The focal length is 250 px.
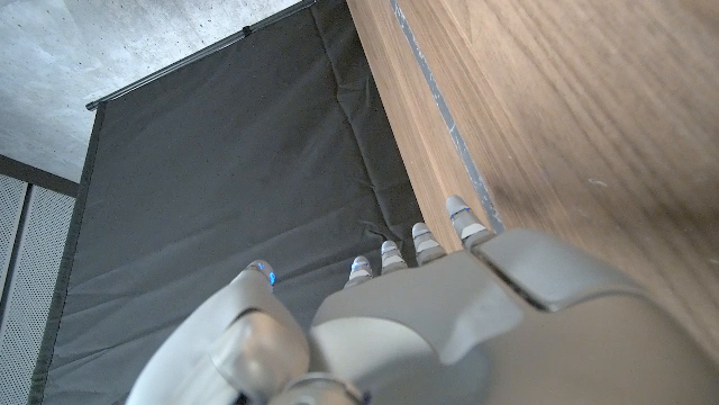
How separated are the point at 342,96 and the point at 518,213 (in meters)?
0.56

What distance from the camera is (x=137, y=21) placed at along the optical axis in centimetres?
80.2

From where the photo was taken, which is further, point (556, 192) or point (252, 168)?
point (252, 168)

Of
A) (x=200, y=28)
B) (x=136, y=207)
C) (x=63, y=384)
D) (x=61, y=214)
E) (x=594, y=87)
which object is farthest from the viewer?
(x=61, y=214)

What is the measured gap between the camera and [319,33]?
756mm

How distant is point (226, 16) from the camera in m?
0.85

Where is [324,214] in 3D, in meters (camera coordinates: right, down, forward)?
(-0.063, 0.010, 0.529)

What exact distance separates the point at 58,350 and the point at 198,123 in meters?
0.56

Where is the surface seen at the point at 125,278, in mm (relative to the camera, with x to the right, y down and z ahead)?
(-519, 144, 567)

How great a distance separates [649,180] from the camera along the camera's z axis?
0.311ft

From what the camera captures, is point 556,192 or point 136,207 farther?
point 136,207

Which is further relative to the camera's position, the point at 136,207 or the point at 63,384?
the point at 136,207

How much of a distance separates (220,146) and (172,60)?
0.54m

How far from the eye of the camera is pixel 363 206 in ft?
1.70

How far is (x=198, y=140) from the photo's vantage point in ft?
2.27

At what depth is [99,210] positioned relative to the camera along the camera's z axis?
0.67m

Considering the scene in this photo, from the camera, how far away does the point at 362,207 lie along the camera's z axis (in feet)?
1.70

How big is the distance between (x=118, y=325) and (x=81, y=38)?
86.3 centimetres

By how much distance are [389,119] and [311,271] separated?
34.2 cm

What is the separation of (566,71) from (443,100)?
0.481ft

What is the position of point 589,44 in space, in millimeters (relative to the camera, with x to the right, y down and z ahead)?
(97, -63, 104)

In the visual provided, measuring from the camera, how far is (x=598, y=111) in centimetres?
10.7

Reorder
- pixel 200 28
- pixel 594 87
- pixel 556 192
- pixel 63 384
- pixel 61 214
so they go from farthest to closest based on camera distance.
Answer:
pixel 61 214
pixel 200 28
pixel 63 384
pixel 556 192
pixel 594 87
